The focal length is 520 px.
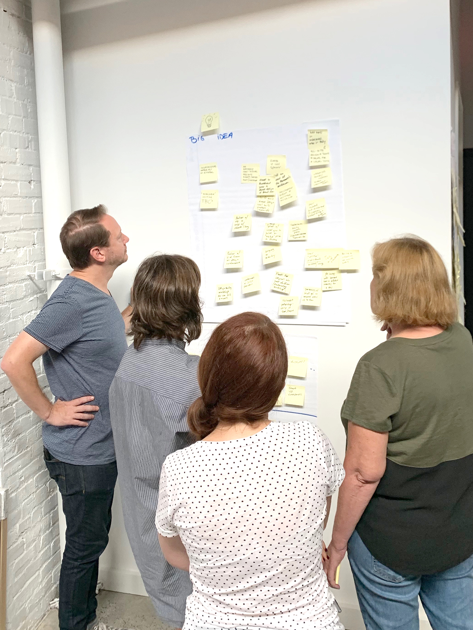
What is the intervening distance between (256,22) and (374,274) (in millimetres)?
1269

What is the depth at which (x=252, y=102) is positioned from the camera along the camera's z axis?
2.07 meters

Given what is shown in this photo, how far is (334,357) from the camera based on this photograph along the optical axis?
2088mm

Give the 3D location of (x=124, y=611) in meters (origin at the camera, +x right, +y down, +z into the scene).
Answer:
(-0.50, 1.32, 2.30)

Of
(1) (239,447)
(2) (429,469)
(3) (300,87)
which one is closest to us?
(1) (239,447)

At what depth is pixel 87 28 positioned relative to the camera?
229 centimetres

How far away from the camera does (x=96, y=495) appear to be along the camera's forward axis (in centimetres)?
193

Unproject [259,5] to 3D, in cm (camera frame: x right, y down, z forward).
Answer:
(9, -121, 201)

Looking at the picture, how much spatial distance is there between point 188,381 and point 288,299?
83cm

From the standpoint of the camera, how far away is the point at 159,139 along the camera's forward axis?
224 cm

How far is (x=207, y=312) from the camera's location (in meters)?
2.26

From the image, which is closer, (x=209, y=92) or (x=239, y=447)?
(x=239, y=447)

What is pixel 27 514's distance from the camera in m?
2.19

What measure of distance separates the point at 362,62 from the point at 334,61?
0.34 feet

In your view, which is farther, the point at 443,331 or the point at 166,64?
the point at 166,64

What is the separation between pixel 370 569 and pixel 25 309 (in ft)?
5.40

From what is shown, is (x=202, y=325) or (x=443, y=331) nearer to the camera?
(x=443, y=331)

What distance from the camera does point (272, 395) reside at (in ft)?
3.49

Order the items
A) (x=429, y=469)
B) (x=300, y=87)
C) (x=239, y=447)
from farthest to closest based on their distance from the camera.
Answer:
(x=300, y=87) → (x=429, y=469) → (x=239, y=447)

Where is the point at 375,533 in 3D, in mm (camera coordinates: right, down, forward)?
(357, 563, 1326)

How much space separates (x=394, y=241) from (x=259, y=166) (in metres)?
0.93

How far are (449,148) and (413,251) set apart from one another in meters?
0.79

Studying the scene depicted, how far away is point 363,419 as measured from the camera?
1.24 meters
